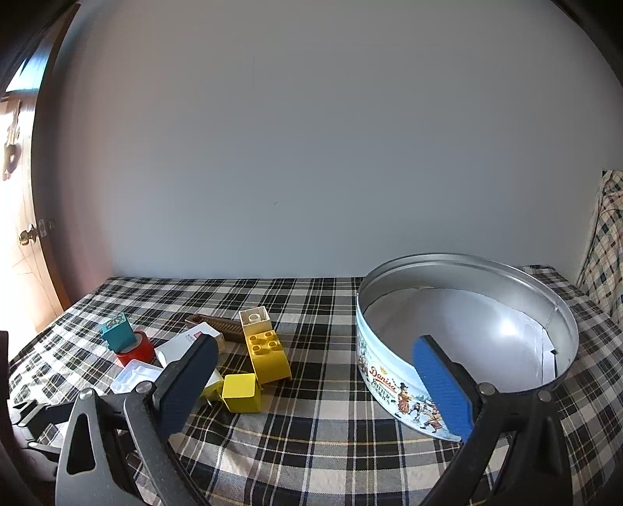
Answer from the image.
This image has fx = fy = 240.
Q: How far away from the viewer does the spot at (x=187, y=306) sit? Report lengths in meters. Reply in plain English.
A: The camera sees the spot at (x=187, y=306) at a depth of 0.36 meters.
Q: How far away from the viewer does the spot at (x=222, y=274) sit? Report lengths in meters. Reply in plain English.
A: The camera sees the spot at (x=222, y=274) at a depth of 0.45 meters.
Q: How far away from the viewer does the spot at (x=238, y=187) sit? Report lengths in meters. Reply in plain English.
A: The camera sees the spot at (x=238, y=187) at a depth of 0.38 meters.
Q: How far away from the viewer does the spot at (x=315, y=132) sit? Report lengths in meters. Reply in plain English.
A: The camera sees the spot at (x=315, y=132) at a depth of 0.33 meters.
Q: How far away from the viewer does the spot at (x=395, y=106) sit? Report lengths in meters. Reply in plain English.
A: The camera sees the spot at (x=395, y=106) at a depth of 0.30 meters.
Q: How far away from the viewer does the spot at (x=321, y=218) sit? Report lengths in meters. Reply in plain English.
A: The camera sees the spot at (x=321, y=218) at a depth of 0.39 meters.
